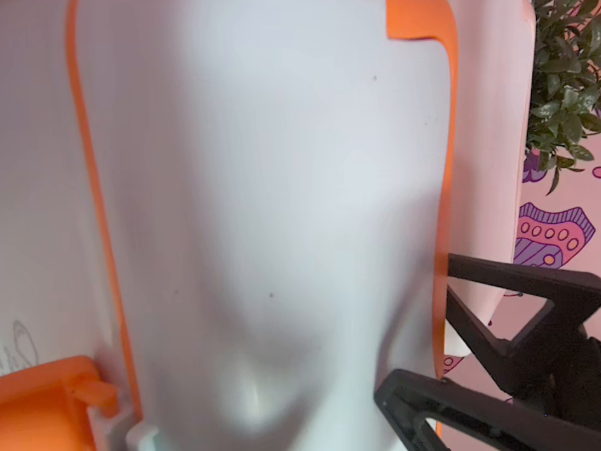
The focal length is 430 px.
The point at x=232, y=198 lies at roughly 7.6 centimetres from the camera.
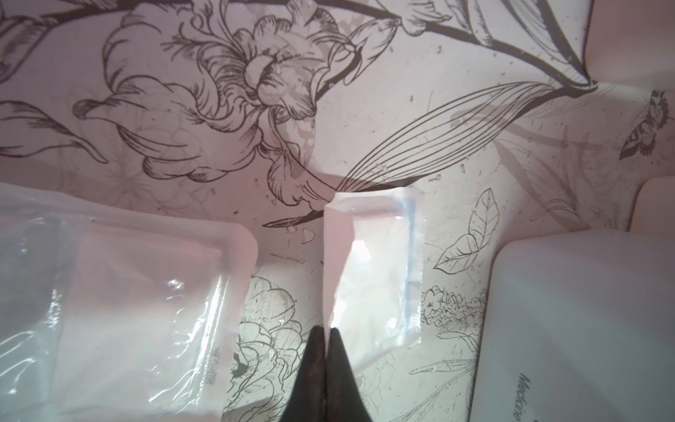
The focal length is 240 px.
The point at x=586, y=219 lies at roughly 21.8 centimetres from the camera.
